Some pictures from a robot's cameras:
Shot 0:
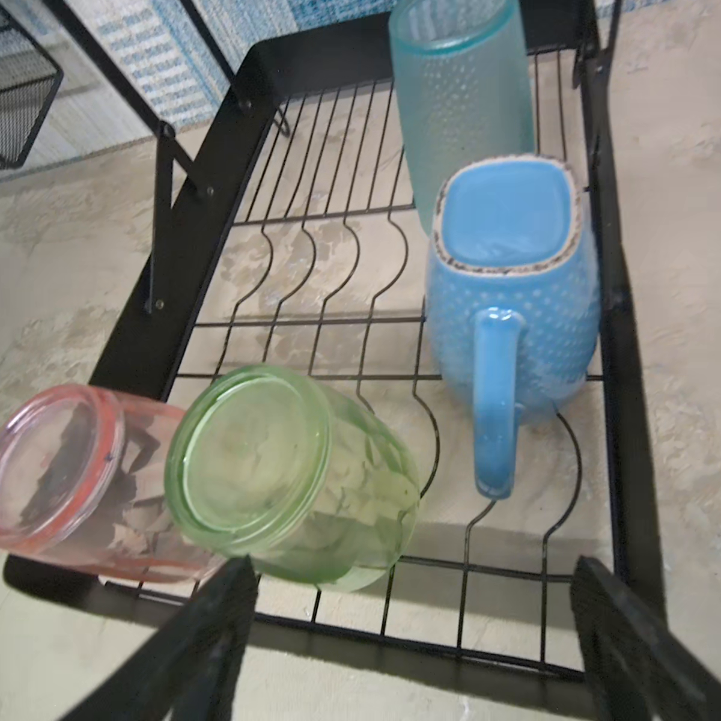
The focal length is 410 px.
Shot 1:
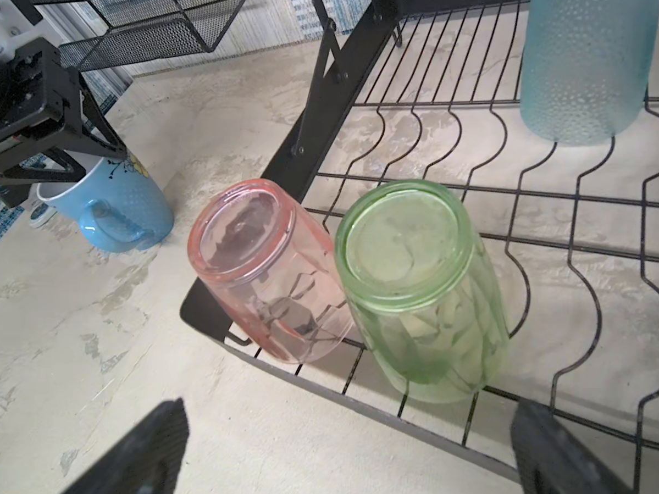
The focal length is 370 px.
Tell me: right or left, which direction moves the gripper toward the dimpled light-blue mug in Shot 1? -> left
